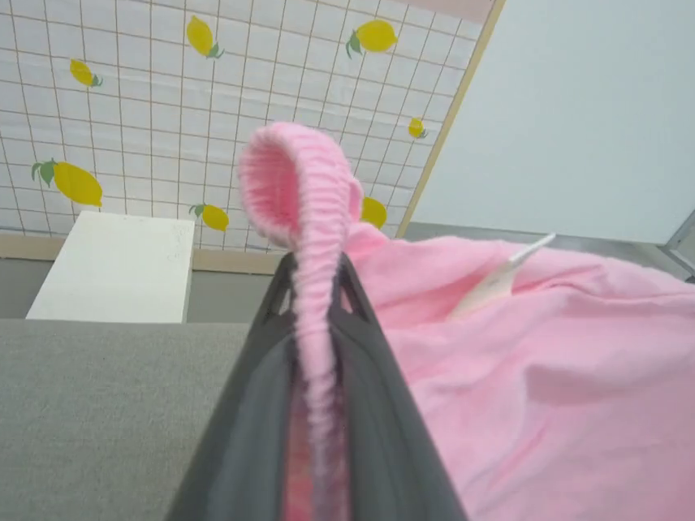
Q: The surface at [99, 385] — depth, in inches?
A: Around 10.9 inches.
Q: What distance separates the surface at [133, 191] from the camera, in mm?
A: Around 711 millimetres.
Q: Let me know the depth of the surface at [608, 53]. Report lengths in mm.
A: Around 960 millimetres.
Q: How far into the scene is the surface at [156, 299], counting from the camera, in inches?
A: Around 24.3 inches.
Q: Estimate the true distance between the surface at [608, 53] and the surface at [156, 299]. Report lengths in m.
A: Around 1.137 metres.
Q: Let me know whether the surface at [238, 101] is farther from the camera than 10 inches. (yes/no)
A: Yes.
